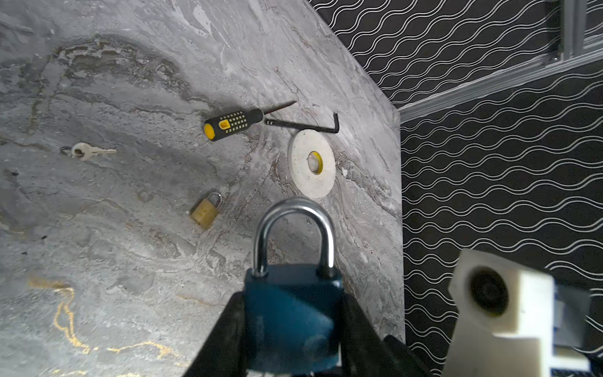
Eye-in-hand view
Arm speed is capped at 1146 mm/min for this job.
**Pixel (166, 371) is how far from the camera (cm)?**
About 23.8 cm

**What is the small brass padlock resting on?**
It's resting on the grey marble-look surface.

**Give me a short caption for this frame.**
A gripper holds a blue padlock over a marble-look table with a few small tools and keys.

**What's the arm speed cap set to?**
The arm speed cap is 1146 mm/min.

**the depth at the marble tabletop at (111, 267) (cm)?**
About 21.4 cm

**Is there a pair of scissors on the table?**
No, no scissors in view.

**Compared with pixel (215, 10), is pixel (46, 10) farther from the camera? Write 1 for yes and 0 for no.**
0

